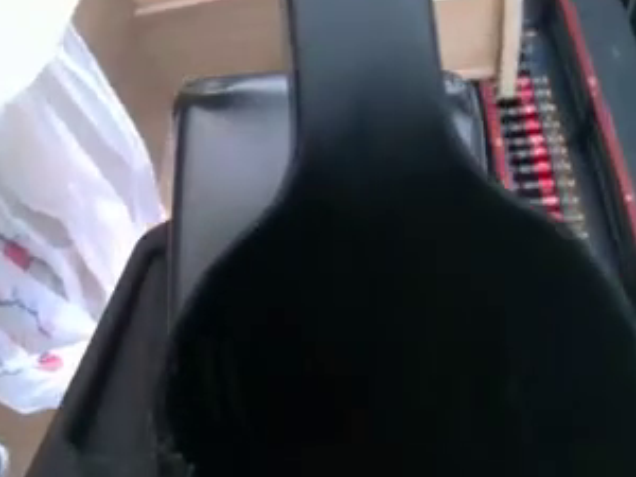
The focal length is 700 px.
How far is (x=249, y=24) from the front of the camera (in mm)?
820

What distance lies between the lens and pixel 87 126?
1.669ft

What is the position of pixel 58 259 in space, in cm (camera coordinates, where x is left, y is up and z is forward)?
(22.2, -1.8, 57.1)

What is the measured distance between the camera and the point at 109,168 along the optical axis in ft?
1.75

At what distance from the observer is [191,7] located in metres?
0.80

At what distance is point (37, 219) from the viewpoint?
54.3 centimetres

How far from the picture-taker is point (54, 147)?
0.51 m

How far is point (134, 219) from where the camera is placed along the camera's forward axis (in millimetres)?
553

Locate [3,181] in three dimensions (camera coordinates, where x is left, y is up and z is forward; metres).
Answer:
(0.239, 0.044, 0.504)

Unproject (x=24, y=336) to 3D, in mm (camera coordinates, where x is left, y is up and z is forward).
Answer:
(225, -75, 507)

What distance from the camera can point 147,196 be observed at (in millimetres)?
561

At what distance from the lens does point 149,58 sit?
0.85m
